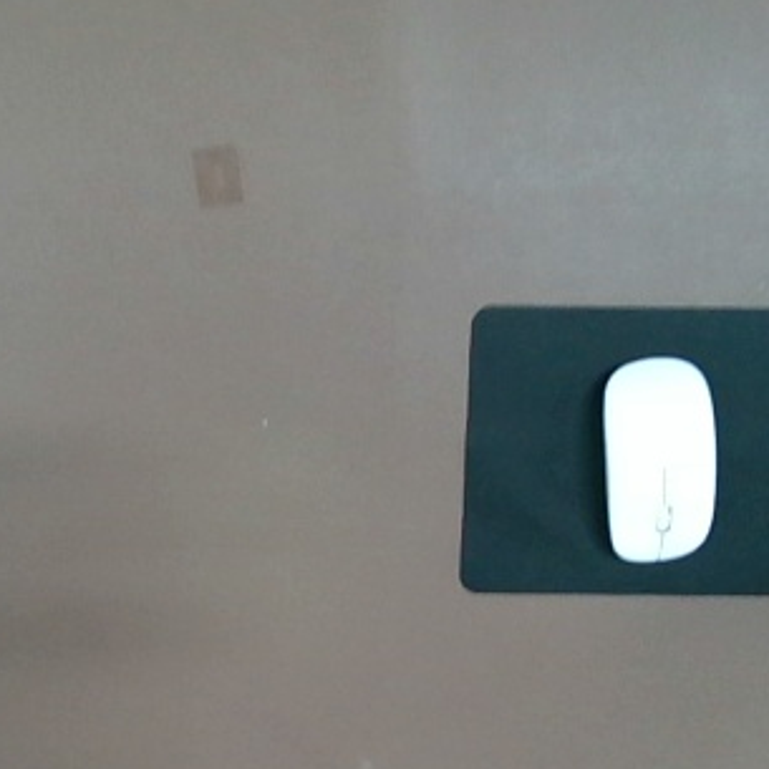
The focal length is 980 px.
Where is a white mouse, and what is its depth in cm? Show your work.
Location: (656, 399)
Endpoints: (659, 356), (659, 560)
Apparent span = 560 - 356 = 204 px
Actual span ≈ 11.2 cm
Distance = focal length · actual span / apparent span = 980 · 11.2 / 204 = 53.8 cm
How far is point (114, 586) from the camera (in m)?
0.570
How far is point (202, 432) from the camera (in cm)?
54.6
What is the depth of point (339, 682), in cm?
58.1
